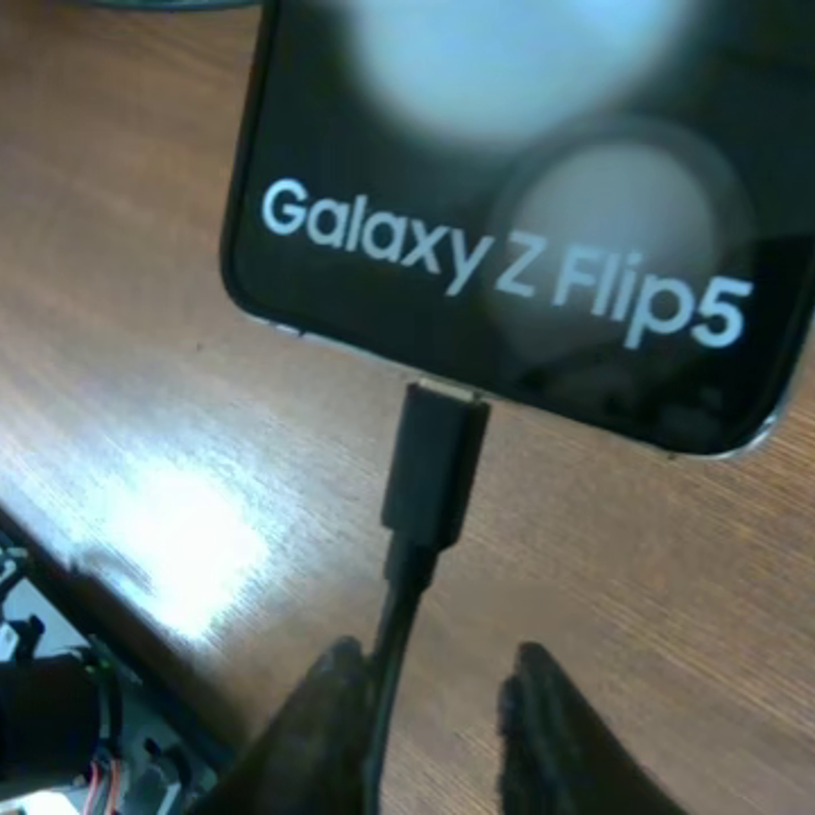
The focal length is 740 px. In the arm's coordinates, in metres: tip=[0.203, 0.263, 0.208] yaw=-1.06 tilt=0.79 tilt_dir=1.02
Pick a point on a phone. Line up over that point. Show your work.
Phone: at (548, 177)
Where the gripper would land: (691, 617)
Error right in the image ≈ 0.024 m, after correcting for the viewing angle (in raw pixels, the point is left of the landing spot)
Error up in the image ≈ 0.054 m
Image right, in the arm's axes = (cos(yaw), sin(yaw)) = (cos(-1.06), sin(-1.06)) = (0.489, -0.872)
Image up, in the arm's axes = (-sin(yaw), cos(yaw)) = (0.872, 0.489)
Move = error right × image right + error up × image up = 0.024 × (0.489, -0.872) + 0.054 × (0.872, 0.489) = (0.059, 0.005) m
Target = tip + move = (0.203, 0.263) + (0.059, 0.005) = (0.262, 0.268) m
Length of the move = √(0.059² + 0.005²) = 0.059 m
Lined up already (within 0.02 m)? 0.059 ≥ 0.02, so no
